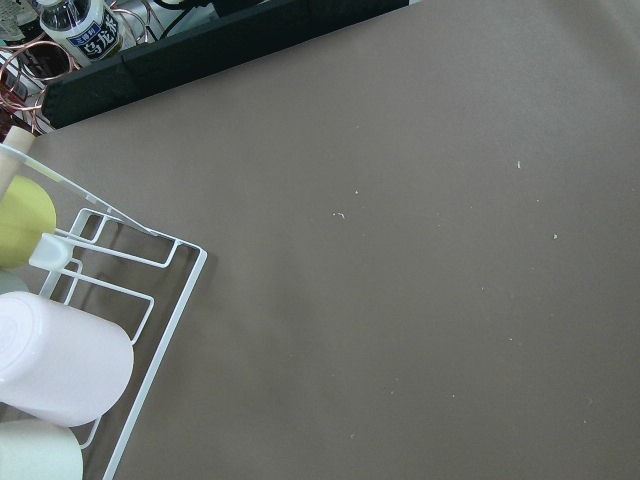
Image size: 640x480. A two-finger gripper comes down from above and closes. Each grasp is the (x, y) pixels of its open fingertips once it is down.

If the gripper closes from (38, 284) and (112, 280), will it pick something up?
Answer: Yes

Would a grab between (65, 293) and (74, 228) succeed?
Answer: Yes

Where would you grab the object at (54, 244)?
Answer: [[78, 290], [89, 230]]

